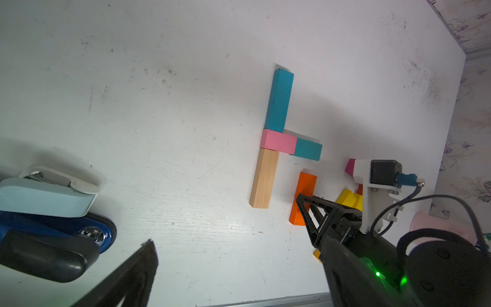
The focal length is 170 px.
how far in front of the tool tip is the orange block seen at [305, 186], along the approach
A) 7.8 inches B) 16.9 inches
A
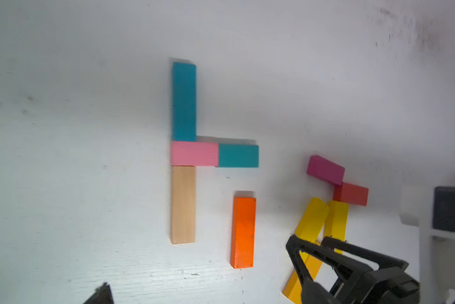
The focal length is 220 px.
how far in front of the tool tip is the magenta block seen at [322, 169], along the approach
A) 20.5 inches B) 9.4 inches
B
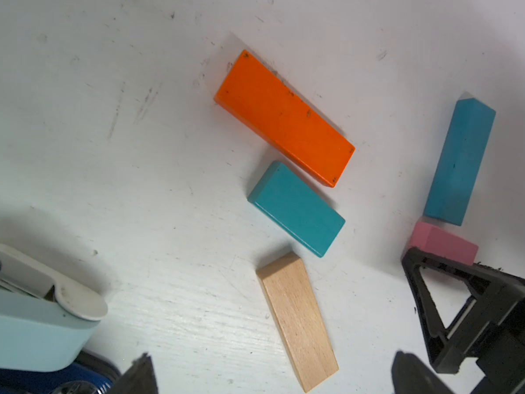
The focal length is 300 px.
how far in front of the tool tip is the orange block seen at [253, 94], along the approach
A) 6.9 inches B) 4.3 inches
B
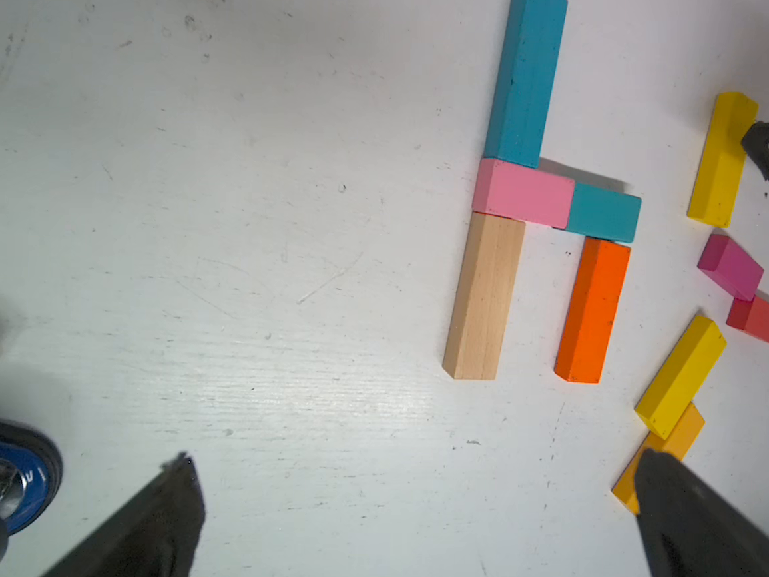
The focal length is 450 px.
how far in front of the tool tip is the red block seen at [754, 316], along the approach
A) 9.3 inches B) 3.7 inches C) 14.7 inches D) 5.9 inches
A
